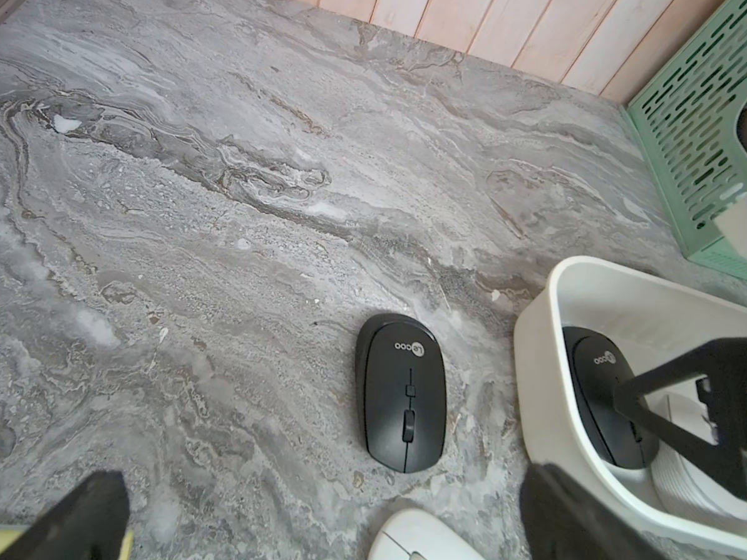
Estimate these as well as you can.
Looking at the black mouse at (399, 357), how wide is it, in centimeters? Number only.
5.7

